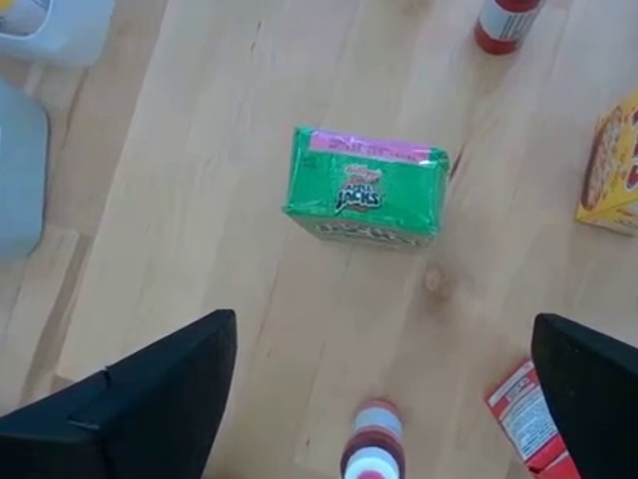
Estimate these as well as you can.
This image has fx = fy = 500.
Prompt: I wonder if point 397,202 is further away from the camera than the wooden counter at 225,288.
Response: No.

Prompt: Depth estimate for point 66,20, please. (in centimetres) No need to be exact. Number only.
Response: 33

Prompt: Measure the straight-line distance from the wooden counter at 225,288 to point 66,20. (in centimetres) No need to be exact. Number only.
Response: 21

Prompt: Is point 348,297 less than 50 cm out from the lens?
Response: Yes.

